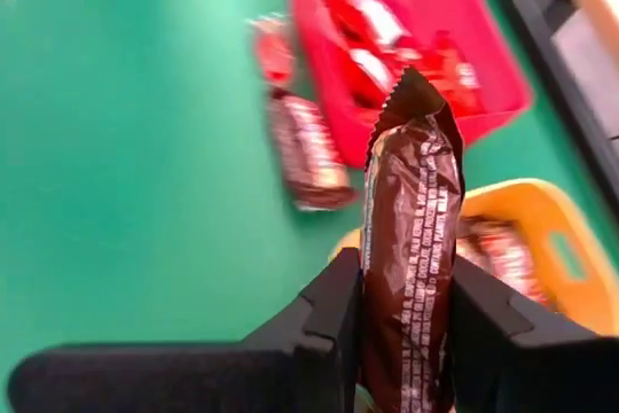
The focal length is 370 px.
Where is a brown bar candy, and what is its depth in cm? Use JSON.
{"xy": [415, 181], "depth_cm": 7.7}
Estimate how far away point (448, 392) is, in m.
0.083
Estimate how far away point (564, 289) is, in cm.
23.4
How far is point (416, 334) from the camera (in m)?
0.076
